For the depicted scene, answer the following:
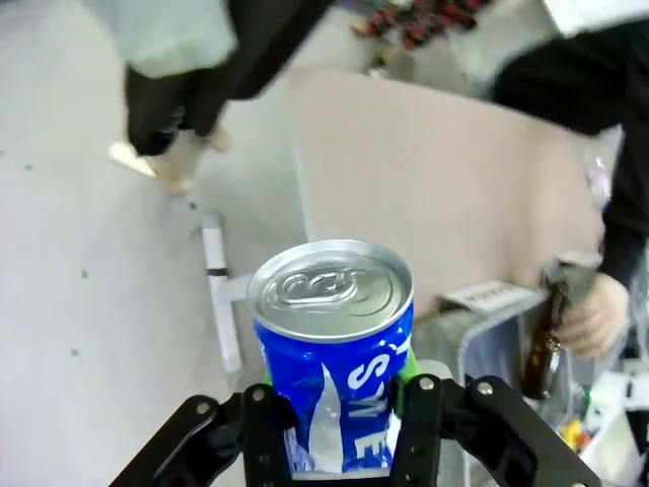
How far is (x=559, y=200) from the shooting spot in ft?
2.146

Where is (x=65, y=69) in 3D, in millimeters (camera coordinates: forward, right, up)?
(966, -930, 643)

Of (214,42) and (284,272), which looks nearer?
(284,272)

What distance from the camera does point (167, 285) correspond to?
3.521 feet

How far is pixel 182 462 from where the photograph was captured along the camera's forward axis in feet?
0.273

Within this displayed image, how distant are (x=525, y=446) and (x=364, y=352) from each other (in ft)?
0.170

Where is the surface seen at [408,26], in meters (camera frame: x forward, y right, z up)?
(1.374, 0.361, 0.969)

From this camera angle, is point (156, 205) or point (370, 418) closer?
point (370, 418)

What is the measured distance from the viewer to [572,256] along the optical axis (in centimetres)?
61.8

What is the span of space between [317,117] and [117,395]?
1.016m

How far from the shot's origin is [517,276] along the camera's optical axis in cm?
53.1

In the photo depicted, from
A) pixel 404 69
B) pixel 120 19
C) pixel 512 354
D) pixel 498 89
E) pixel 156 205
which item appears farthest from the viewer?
pixel 404 69

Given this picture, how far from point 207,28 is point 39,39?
126.1 cm

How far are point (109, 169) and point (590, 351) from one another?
4.233ft

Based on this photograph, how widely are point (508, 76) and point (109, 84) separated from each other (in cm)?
127.6

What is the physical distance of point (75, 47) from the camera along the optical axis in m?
0.980

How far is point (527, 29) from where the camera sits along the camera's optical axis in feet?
4.780

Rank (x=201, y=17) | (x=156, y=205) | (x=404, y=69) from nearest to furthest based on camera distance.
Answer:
(x=201, y=17), (x=156, y=205), (x=404, y=69)

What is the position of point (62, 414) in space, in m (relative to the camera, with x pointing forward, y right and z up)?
(0.831, -0.798, -0.501)

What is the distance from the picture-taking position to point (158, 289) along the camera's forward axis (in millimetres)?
1058

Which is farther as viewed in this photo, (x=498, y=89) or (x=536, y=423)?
(x=498, y=89)

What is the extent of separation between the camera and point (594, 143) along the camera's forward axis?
2.875 ft

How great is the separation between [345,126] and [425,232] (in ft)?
0.527
